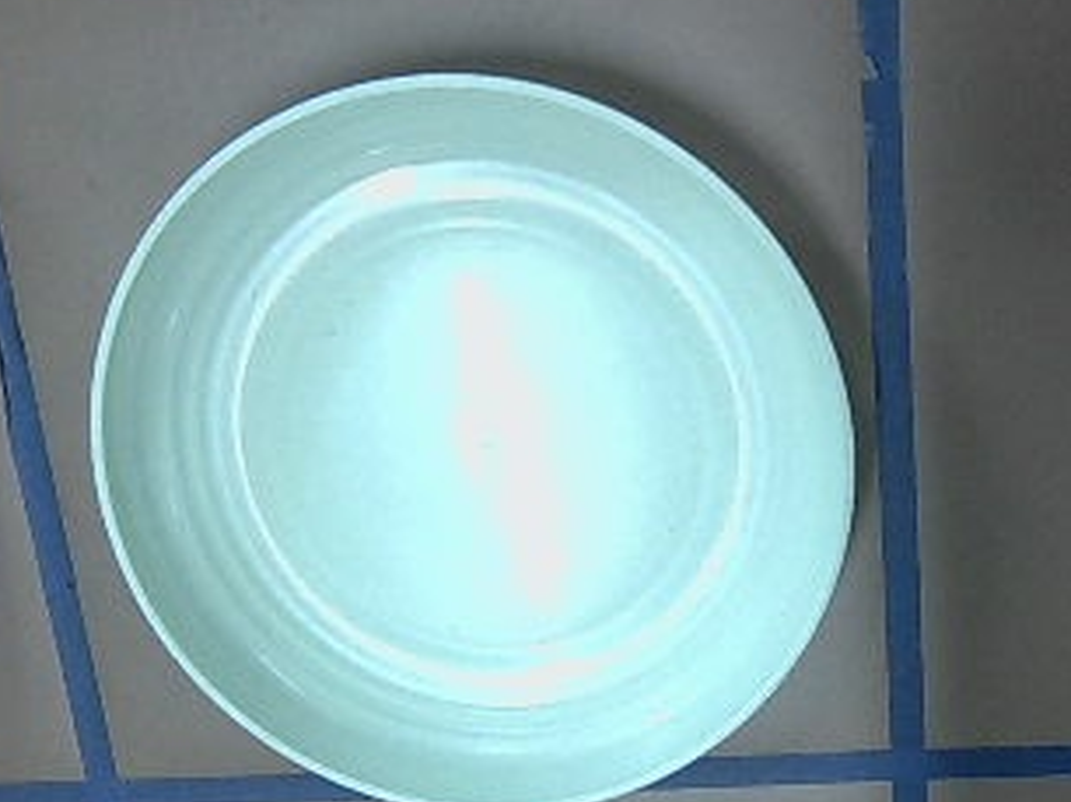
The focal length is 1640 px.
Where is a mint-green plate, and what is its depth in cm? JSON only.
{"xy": [474, 425], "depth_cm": 43.3}
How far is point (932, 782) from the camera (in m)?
0.466
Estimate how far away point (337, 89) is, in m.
0.389
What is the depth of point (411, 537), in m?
0.444
